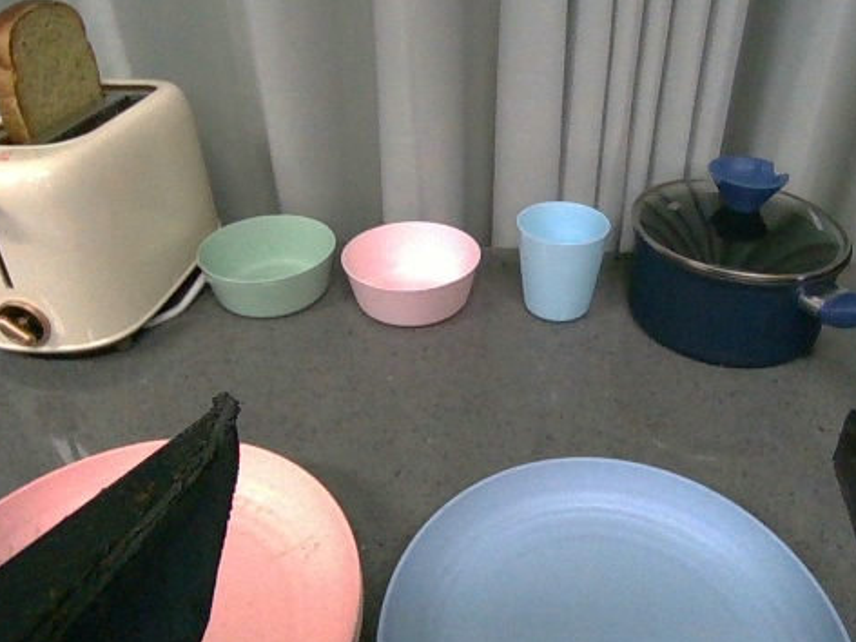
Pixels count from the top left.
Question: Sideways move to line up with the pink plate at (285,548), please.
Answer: Looks like 11 cm left.

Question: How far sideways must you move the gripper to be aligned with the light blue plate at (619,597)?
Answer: Around 7 cm right.

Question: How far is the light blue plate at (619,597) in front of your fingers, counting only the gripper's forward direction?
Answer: 17 cm or so.

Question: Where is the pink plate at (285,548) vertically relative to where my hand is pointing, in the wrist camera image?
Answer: Go 26 cm down.

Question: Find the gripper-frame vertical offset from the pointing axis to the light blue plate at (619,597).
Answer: It's 27 cm down in the gripper's frame.

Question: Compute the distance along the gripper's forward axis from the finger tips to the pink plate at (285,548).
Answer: Something like 19 cm.

